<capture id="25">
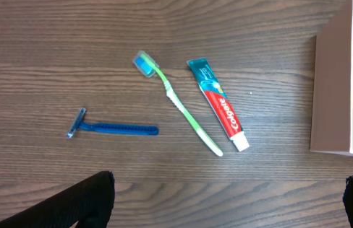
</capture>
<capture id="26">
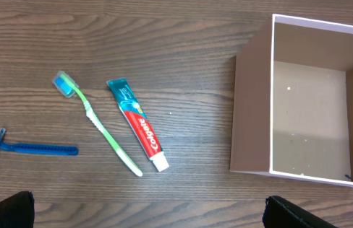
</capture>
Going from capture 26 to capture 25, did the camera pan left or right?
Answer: left
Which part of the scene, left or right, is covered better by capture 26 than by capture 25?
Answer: right
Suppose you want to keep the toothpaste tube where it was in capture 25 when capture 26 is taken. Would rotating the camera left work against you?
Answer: no
